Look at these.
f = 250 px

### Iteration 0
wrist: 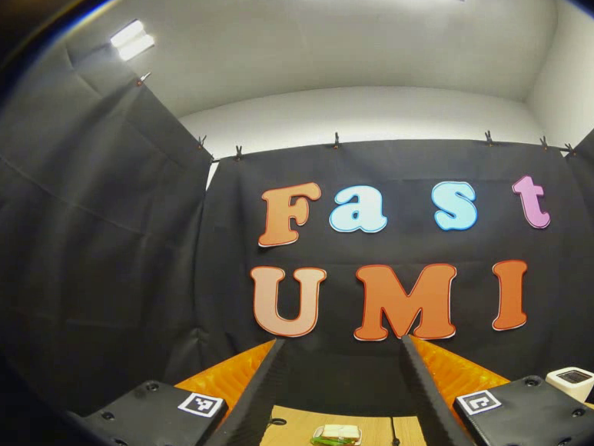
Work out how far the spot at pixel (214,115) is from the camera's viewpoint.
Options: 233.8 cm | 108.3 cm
233.8 cm
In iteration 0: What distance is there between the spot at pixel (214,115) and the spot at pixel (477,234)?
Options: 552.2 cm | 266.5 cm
266.5 cm
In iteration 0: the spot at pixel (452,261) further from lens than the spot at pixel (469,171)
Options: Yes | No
No

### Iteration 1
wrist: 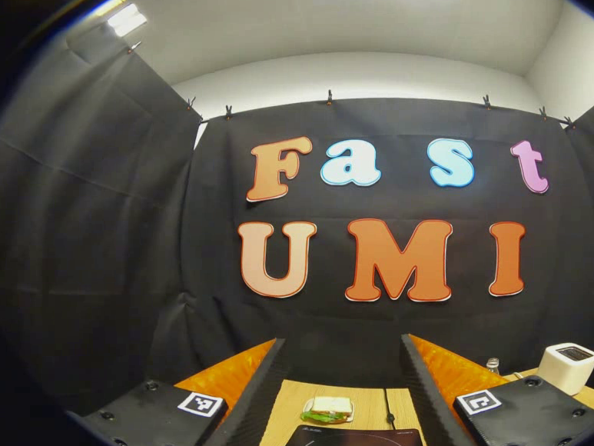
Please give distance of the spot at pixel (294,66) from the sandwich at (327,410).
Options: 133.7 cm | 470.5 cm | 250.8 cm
250.8 cm

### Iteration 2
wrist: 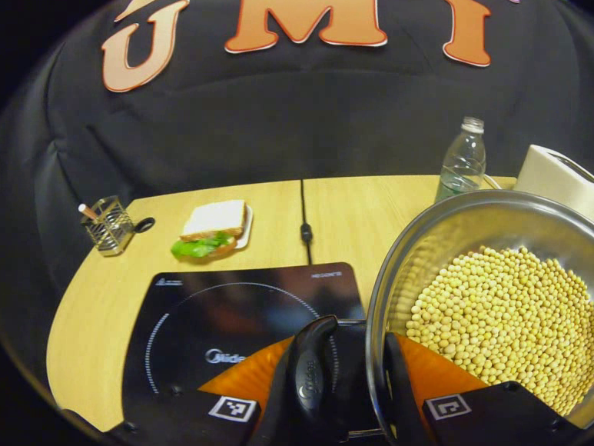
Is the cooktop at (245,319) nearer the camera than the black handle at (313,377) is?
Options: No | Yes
No

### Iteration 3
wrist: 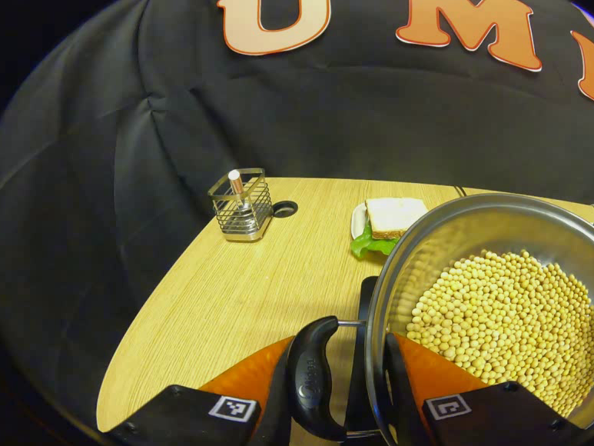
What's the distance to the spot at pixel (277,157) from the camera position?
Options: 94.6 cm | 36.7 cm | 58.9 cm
58.9 cm
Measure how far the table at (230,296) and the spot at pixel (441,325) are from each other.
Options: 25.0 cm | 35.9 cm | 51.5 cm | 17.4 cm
25.0 cm
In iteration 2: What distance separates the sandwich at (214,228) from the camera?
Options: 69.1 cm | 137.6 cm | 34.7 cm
34.7 cm
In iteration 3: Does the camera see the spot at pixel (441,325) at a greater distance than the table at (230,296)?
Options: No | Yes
No
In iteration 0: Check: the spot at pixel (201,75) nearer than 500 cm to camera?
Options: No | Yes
Yes
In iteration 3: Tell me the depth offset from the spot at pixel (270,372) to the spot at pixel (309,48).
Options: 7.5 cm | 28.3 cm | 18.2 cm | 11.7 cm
28.3 cm
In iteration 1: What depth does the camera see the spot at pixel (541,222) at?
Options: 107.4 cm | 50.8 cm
50.8 cm
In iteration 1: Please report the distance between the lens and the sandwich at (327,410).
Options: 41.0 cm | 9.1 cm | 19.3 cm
41.0 cm
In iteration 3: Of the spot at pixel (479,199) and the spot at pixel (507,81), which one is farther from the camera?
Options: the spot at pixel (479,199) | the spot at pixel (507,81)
the spot at pixel (507,81)
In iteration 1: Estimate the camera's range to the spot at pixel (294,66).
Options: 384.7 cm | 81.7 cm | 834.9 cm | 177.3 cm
177.3 cm
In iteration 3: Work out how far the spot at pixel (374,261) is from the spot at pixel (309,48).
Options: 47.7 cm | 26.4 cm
47.7 cm
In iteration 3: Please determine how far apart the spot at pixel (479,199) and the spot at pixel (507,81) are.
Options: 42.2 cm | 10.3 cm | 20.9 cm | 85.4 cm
42.2 cm
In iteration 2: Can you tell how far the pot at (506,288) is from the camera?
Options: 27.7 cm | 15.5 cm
15.5 cm
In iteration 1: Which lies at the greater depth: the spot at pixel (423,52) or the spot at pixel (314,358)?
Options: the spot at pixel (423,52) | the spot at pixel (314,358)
the spot at pixel (423,52)
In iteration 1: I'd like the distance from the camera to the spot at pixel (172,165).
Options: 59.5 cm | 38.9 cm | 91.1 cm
91.1 cm
